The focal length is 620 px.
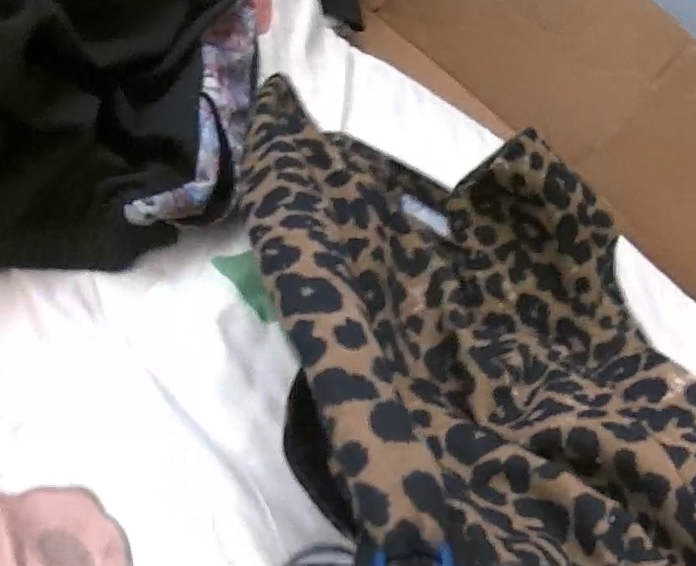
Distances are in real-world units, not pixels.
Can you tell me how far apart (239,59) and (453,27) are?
1.033 ft

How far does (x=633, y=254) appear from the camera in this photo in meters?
0.552

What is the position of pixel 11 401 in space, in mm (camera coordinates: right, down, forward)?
(-150, 45, 237)

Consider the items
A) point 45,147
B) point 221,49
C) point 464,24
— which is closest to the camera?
point 45,147

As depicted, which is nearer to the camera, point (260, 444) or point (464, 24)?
point (260, 444)

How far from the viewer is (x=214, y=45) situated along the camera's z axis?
0.363 metres

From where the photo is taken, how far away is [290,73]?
45.7 centimetres

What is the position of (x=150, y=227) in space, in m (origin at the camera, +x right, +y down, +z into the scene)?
(-0.103, -0.031, 0.308)

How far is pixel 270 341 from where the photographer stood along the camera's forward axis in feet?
1.039

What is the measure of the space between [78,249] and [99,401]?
0.077 metres

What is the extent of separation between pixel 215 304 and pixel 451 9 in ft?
1.455

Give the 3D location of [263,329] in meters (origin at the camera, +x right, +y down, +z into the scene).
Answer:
(-0.044, 0.024, 0.320)

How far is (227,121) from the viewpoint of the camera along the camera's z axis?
350 mm

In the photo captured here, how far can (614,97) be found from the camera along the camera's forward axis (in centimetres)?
56.8

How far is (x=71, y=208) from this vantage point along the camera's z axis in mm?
276

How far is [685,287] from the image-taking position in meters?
0.644

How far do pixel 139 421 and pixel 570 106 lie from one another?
0.532 m

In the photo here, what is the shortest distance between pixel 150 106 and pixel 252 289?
115 mm

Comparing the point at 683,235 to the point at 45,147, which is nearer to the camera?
the point at 45,147

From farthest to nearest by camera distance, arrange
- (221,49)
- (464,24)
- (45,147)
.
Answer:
1. (464,24)
2. (221,49)
3. (45,147)

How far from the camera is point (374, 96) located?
49.4cm

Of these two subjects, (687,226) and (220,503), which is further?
(687,226)

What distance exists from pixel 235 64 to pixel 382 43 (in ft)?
0.909
